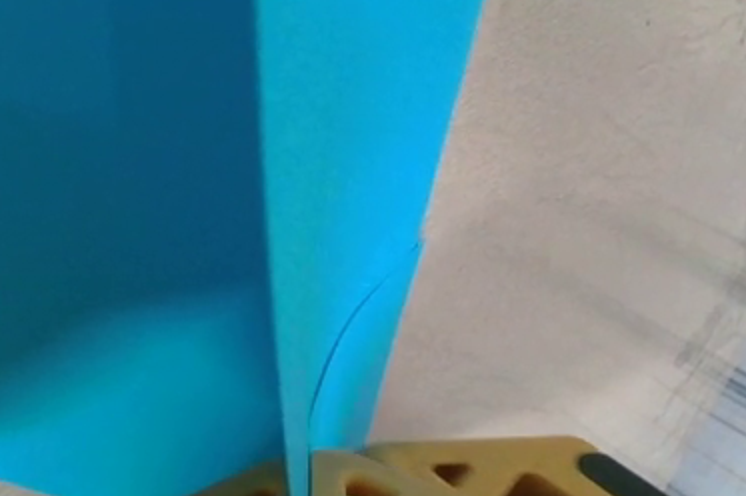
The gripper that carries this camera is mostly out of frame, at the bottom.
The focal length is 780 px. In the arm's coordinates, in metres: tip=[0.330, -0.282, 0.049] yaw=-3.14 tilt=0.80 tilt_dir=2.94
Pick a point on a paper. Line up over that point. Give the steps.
Paper: pixel (69, 131)
Going straight down, the gripper lands at: (177, 380)
Error right in the image ≈ -0.009 m
Error up in the image ≈ 0.042 m
Image right, in the arm's axes = (cos(yaw), sin(yaw)) = (cos(-3.14), sin(-3.14)) = (-1.000, -0.002)
Image up, in the arm's axes = (-sin(yaw), cos(yaw)) = (0.002, -1.000)
Move = error right · image right + error up · image up = -0.009 · (-1.000, -0.002) + 0.042 · (0.002, -1.000) = (0.009, -0.042) m
Goal = tip + move = (0.330, -0.282) + (0.009, -0.042) = (0.339, -0.324) m
Distance to move = √(0.009² + (-0.042)²) = 0.043 m
Lined up before the move (within 0.02 m)? 0.043 ≥ 0.02, so no
